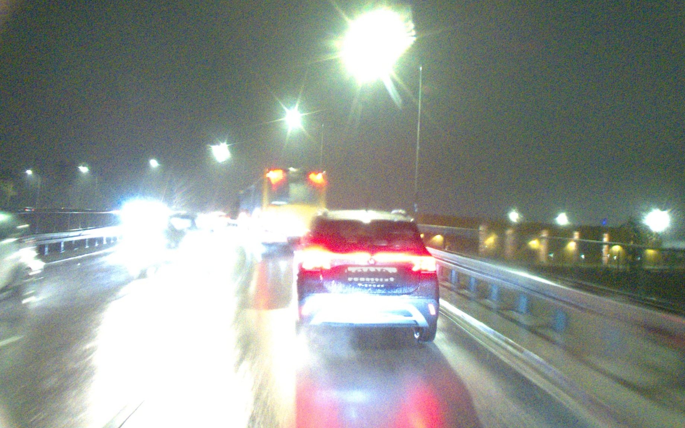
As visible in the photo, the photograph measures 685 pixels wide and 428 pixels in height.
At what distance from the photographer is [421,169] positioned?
6.36 m

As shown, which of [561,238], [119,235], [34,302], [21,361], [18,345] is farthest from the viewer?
[119,235]

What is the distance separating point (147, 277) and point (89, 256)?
6.62m

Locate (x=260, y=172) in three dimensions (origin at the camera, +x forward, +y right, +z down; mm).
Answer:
(22559, -3035, -1480)

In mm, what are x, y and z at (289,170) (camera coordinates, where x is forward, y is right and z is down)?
(22648, -1997, -1554)

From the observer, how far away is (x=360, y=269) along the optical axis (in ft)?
20.7

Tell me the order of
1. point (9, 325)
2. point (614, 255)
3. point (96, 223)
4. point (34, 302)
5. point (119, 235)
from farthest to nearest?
point (96, 223) > point (119, 235) > point (614, 255) > point (34, 302) > point (9, 325)

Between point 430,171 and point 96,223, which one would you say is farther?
point 96,223

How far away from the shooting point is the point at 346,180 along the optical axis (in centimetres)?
642

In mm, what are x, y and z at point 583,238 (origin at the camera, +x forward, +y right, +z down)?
(12851, 5152, 494)

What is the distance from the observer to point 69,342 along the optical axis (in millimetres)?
6907

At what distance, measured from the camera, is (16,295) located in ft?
30.9

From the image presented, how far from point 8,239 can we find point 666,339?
28.4 ft

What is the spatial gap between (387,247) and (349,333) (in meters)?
0.93

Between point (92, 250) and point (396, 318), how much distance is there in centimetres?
1801

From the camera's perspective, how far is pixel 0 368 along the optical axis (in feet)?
19.0

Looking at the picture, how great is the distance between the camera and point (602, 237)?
12251 millimetres

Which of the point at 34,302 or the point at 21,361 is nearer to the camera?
the point at 21,361

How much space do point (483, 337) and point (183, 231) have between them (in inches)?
376

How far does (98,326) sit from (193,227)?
30.9 feet

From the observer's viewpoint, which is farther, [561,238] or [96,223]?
[96,223]

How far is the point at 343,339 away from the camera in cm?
583

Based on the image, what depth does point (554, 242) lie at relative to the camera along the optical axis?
1434 cm
